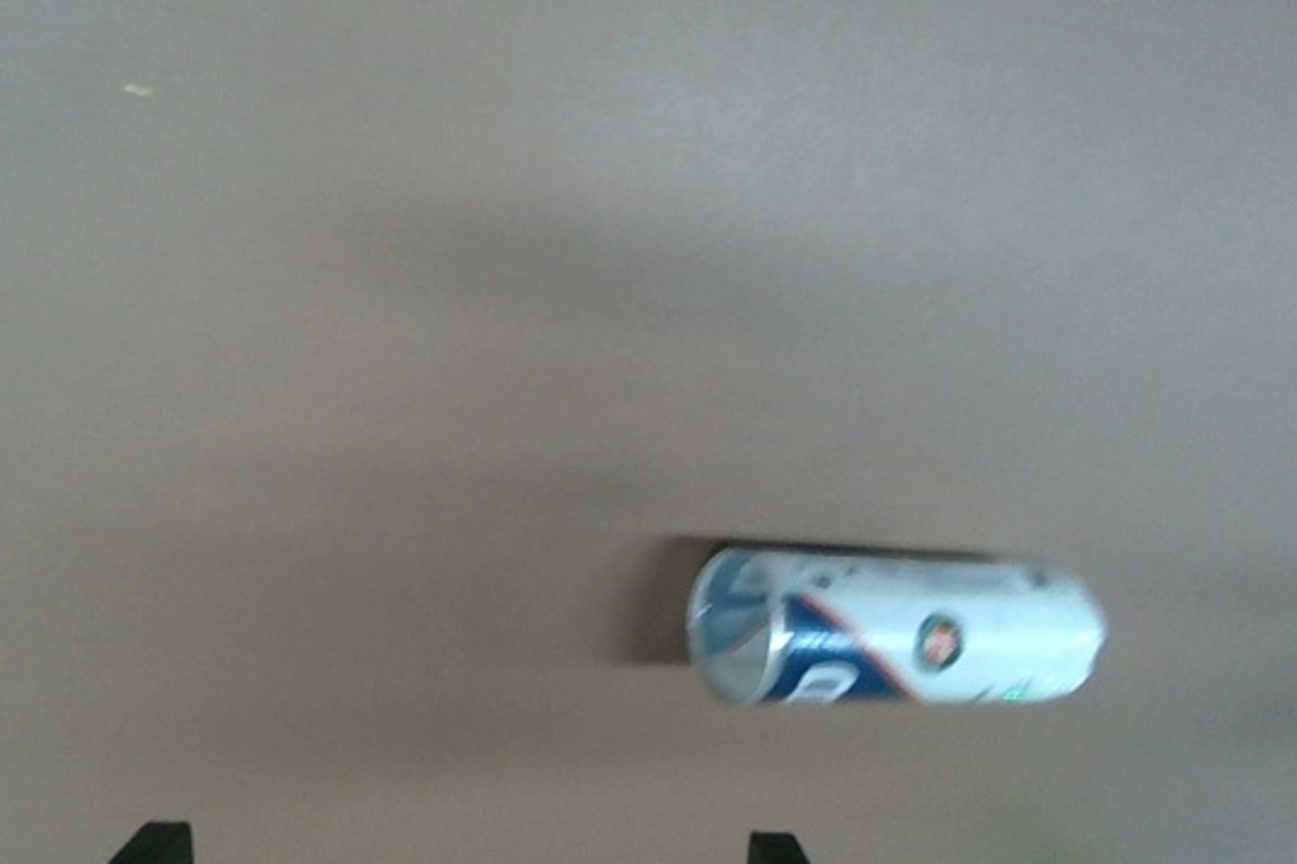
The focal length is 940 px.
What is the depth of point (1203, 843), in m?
0.726
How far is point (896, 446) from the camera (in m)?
0.492
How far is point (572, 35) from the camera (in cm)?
36.9
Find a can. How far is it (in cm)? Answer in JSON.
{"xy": [790, 625], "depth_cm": 43.2}
